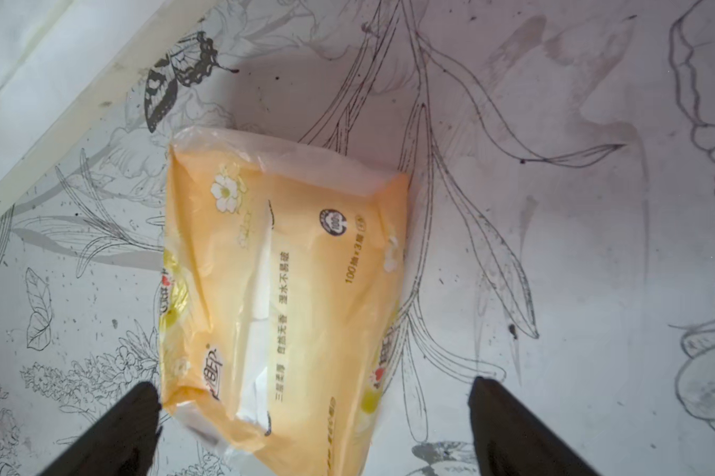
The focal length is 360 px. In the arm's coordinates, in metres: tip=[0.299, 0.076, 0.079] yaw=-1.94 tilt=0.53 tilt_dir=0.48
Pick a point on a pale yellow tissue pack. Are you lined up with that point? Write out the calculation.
Pale yellow tissue pack: at (283, 273)
Going straight down, the gripper lands at: (357, 340)
Gap right in the picture ≈ -0.032 m
Gap up in the picture ≈ 0.018 m
Picture right, in the arm's axes = (cos(yaw), sin(yaw)) = (cos(-1.94), sin(-1.94)) = (-0.361, -0.933)
Picture up, in the arm's axes = (-sin(yaw), cos(yaw)) = (0.933, -0.361)
Move = gap right * picture right + gap up * picture up = -0.032 * (-0.361, -0.933) + 0.018 * (0.933, -0.361) = (0.028, 0.023) m
Goal = tip + move = (0.299, 0.076) + (0.028, 0.023) = (0.327, 0.099) m
Length of the move = sqrt(0.028^2 + 0.023^2) = 0.036 m
Lined up (within 0.02 m)? 0.036 >= 0.02, so no
